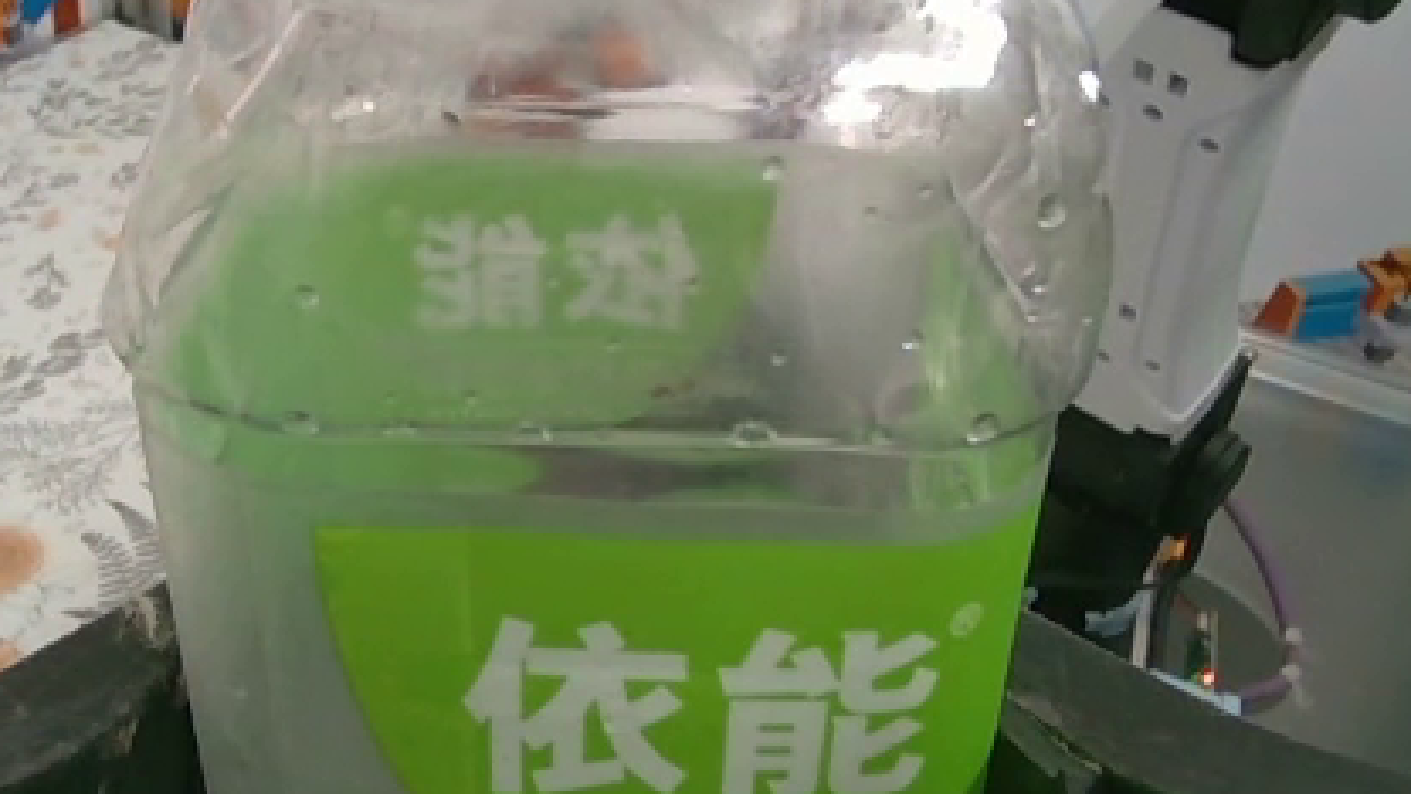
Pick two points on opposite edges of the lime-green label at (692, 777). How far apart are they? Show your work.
Physical span ≈ 3.8 cm
Edges: (407, 784), (980, 770)
Span in the image = √((980 − 407)² + (784 − 770)²) = 573 px
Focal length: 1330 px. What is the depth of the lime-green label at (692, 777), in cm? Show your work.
Distance = focal length × physical span ÷ span in the image = 1330 × 3.8 ÷ 573 = 8.8 cm
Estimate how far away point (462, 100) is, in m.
0.074
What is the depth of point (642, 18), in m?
0.076
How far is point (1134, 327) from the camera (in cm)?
46.1
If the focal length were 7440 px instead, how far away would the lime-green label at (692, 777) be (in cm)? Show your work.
Distance = focal length × physical span ÷ span in the image = 7440 × 3.8 ÷ 573 = 49.3 cm
